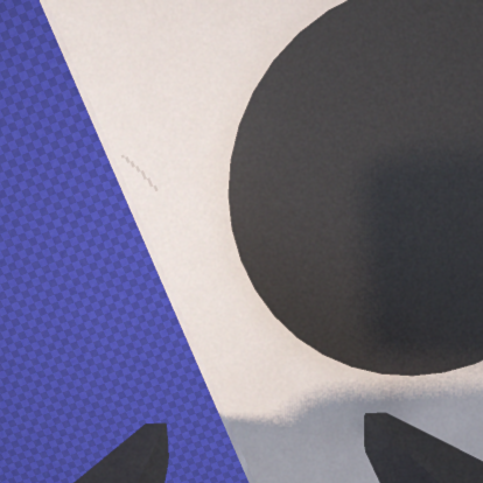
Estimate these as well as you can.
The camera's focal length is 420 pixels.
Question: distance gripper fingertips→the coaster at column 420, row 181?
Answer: About 75 mm.

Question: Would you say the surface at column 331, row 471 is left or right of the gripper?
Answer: Right.

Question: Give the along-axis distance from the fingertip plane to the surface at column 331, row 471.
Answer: About 5 mm.

